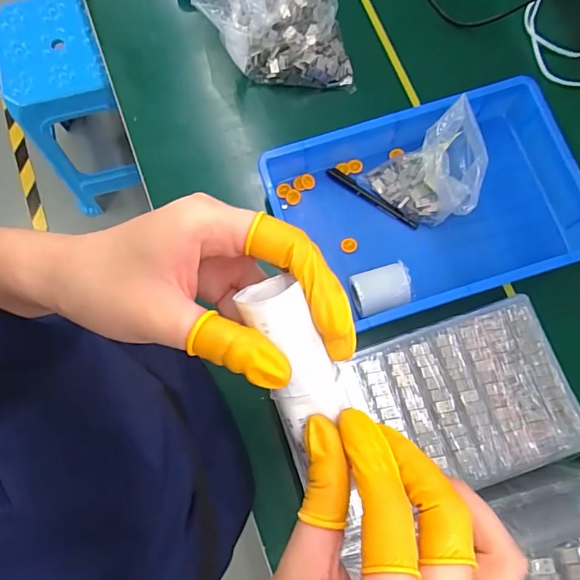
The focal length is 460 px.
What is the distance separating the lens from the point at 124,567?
25.4 centimetres

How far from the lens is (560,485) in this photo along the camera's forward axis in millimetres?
452

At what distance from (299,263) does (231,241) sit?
29mm

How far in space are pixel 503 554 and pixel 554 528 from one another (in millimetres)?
286

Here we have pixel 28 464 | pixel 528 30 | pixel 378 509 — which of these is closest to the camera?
pixel 378 509

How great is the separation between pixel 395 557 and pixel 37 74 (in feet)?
3.982

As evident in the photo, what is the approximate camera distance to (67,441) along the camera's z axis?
0.242 metres

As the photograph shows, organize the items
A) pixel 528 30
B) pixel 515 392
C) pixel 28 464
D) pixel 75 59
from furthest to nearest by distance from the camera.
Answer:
pixel 75 59 → pixel 528 30 → pixel 515 392 → pixel 28 464

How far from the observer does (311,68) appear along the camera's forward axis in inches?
24.42

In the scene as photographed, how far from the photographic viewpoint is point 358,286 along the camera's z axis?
53.2 cm

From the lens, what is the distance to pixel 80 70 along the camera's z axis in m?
1.027

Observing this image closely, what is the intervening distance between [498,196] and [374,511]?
1.789 ft

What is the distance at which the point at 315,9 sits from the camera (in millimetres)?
664

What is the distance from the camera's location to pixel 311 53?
2.014 ft

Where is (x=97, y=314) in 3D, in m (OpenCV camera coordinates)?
(-0.080, 0.010, 0.188)

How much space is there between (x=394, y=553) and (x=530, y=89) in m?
0.598

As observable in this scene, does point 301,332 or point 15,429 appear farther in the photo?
point 15,429

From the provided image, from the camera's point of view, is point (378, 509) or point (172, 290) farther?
point (172, 290)

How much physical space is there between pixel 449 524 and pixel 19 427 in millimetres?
194

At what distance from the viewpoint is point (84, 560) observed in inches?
8.72

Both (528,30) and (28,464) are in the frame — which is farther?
(528,30)

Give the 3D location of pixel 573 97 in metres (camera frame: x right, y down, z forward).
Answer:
(0.400, -0.272, 0.645)

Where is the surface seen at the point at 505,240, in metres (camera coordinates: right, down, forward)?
(0.280, -0.065, 0.593)
